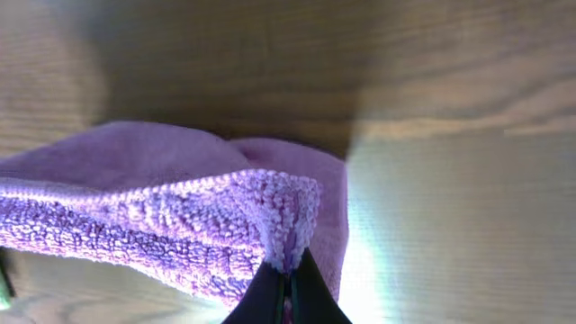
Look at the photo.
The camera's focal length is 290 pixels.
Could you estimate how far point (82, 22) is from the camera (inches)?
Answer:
Roughly 11.2 in.
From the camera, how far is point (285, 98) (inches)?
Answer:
Point (285, 98) sits about 9.8 in away.
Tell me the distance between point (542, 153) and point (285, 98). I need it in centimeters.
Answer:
About 19.6 cm, straight-line.
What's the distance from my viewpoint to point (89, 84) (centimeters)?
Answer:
Its depth is about 29.9 cm.
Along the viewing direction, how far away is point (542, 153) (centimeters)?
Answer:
Depth: 20.9 cm.
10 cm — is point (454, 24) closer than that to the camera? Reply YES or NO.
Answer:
NO
